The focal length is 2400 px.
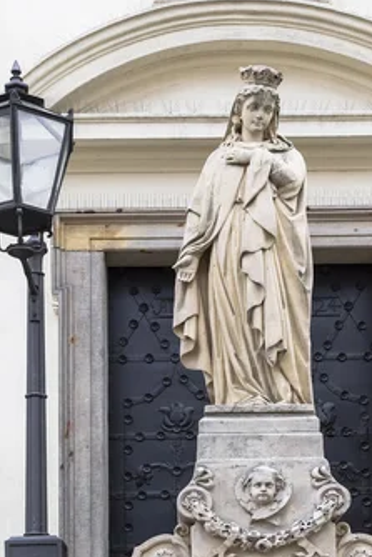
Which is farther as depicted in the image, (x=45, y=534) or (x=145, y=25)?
(x=145, y=25)

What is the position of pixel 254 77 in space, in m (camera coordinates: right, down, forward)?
(0.36, -1.05, 12.58)

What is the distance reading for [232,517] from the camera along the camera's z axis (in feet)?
38.8

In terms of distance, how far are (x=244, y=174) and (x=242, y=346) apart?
91 cm

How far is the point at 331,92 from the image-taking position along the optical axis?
1560 centimetres

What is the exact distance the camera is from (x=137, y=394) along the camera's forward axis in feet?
50.8

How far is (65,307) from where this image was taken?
50.0 ft

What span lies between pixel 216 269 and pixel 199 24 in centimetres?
346

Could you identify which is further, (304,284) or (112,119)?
(112,119)

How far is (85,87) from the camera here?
15.4m

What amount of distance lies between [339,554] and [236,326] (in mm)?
1298

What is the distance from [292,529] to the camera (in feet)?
38.5

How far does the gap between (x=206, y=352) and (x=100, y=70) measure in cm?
345

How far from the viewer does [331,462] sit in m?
15.3

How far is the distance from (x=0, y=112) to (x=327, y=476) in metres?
2.49

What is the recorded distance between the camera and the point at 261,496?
11782 millimetres

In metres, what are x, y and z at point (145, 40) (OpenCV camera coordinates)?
(-0.26, -1.52, 15.41)

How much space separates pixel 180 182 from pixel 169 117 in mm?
470

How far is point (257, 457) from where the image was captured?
1196 cm

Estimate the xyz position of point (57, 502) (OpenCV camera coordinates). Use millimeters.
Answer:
(-794, 1387, 14869)

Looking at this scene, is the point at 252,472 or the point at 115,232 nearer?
the point at 252,472
